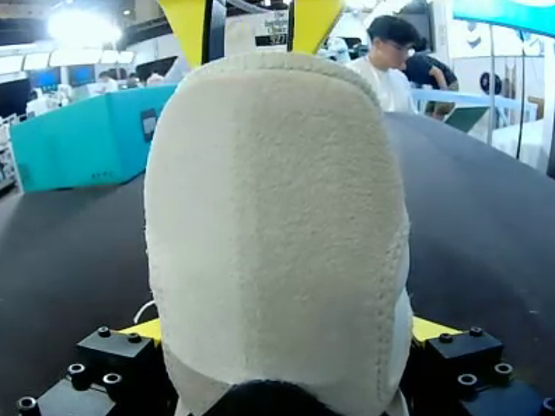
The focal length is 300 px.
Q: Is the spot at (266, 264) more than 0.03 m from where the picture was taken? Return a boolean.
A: true
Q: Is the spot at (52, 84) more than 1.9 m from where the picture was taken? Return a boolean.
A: true
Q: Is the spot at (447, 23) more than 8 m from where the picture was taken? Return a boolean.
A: false
